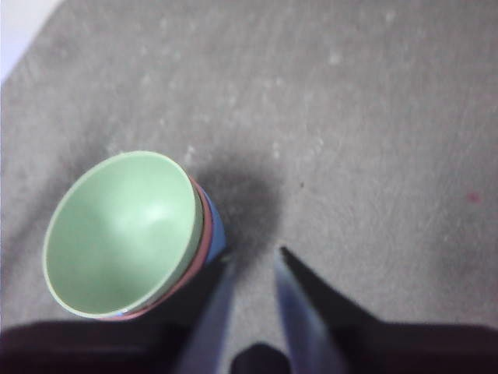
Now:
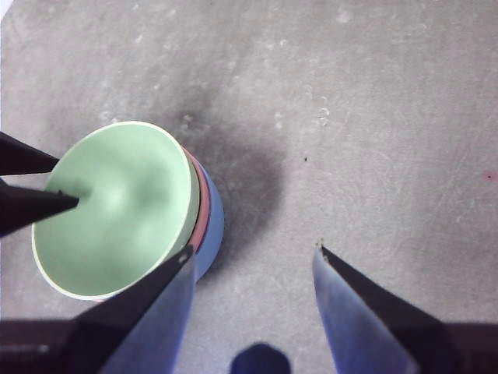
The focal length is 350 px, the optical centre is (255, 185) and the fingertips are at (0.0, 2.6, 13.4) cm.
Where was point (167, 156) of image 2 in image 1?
[173, 183]
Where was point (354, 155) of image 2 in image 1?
[347, 180]
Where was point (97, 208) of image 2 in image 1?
[104, 233]
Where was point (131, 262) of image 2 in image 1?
[135, 283]
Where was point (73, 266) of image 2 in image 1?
[81, 287]
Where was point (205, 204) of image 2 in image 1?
[208, 228]
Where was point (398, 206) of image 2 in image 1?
[389, 226]
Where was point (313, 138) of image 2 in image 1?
[308, 165]
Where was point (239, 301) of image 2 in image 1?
[239, 322]
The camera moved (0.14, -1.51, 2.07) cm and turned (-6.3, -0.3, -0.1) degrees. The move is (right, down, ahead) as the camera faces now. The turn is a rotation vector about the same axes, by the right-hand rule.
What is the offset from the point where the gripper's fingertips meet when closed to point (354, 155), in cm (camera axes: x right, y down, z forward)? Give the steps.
In image 1: (347, 180)
Lens distortion: small, but the point shifts too little to triangulate reliably
Depth by eye ≈ 34.1 cm
Right of the camera = (x - centre x) · depth / focal length = (354 - 255) · 34.1 / 350 = 9.6 cm
Down from the camera = (y - centre y) · depth / focal length = (155 - 185) · 34.1 / 350 = -2.9 cm
Offset = (right, down, depth) - fingertips = (9.6, -2.9, 34.1) - (0.0, 2.6, 13.4) = (9.6, -5.5, 20.7) cm
Between the fingers? no
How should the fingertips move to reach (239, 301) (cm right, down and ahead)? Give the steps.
In image 1: (239, 322)
Lens distortion: small
Corrected for the turn = (239, 322) rotated by (6.3, 0.3, 0.1) degrees = (241, 279)
Disparity in y = 279 - 301 = -22 px
Pixels from centre = 279 - 185 = 94 px
Depth = (focal length · move down - pixels from centre · move ahead) / disparity = (350 · (-1.51) - 94 · 2.07) / (-22) = (-528.5 - 194.58) / (-22) = -723.08 / (-22) = 32.9 cm
Right of the camera = (x - centre x) · depth / focal length = (239 - 255) · 32.9 / 350 = -1.5 cm
Down from the camera = (y - centre y) · depth / focal length = (301 - 185) · 32.9 / 350 = 10.9 cm
Offset = (right, down, depth) - fingertips = (-1.5, 10.9, 32.9) - (0.0, 2.6, 13.4) = (-1.5, 8.3, 19.5) cm
Between the fingers? no
